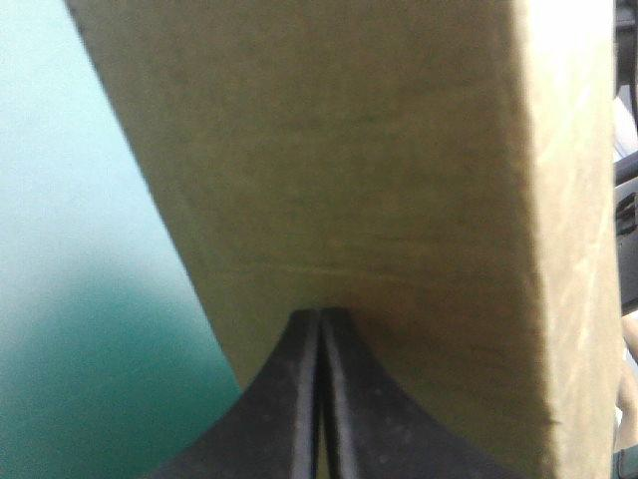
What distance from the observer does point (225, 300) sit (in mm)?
156

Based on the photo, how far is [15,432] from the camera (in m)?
0.307

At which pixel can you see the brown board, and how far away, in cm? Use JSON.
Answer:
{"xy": [378, 150], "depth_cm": 9.6}

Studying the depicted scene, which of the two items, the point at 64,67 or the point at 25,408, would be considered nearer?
the point at 25,408

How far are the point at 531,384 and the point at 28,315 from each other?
34.5 centimetres

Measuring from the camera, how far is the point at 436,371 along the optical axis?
0.119m

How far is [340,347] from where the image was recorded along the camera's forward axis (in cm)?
9.5

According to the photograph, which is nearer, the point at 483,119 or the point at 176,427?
the point at 483,119

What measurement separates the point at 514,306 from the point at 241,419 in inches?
2.26

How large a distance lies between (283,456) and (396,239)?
2.11 inches

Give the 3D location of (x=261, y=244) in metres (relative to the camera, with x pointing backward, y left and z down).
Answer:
(-0.131, 0.014, 0.008)

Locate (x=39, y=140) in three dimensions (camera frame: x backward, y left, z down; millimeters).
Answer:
(-420, 232, -63)

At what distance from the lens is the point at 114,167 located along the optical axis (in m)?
0.452

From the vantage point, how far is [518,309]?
9.8 cm

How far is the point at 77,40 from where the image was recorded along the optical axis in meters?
0.503

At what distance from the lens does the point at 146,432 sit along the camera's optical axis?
355 mm

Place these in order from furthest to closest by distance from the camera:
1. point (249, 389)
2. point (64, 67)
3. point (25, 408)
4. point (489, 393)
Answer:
point (64, 67), point (25, 408), point (489, 393), point (249, 389)

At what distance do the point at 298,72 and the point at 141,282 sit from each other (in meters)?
0.356
